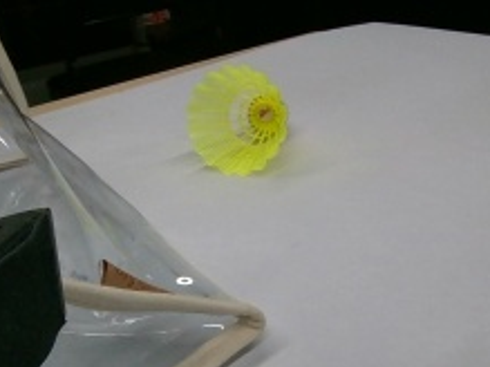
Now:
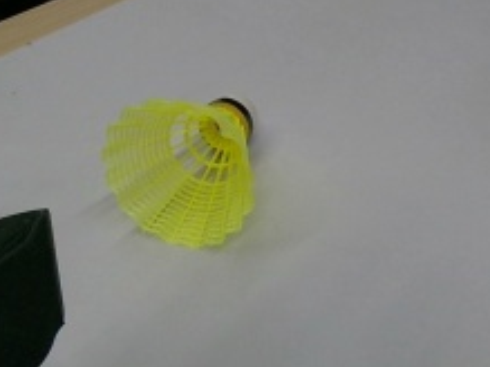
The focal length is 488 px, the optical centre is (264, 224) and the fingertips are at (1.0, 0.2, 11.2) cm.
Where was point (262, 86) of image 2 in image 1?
[295, 104]
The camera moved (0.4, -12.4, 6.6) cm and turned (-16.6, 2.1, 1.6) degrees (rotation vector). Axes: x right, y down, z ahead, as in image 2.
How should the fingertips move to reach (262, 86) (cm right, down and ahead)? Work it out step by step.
Same point in image 1: (295, 104)
Lens distortion: small
With the camera's turn undone = (295, 104) rotated by (16.6, -2.1, -1.6) degrees = (274, -63)
Disparity in y = -63 - 86 = -149 px
Pixels from centre = -63 - 224 = -287 px
Depth = (focal length · move down - pixels from centre · move ahead) / disparity = (488 · (-12.4) - (-287) · 6.6) / (-149) = (-6051.2 - (-1894.2)) / (-149) = -4157 / (-149) = 27.9 cm
Right of the camera = (x - centre x) · depth / focal length = (262 - 264) · 27.9 / 488 = -0.1 cm
Down from the camera = (y - centre y) · depth / focal length = (86 - 224) · 27.9 / 488 = -7.9 cm
From the fingertips = (right, down, depth) - fingertips = (-0.1, -7.9, 27.9) - (1.0, 0.2, 11.2) = (-1.1, -8.1, 16.7) cm
Would the fingertips close on that exact spot? no
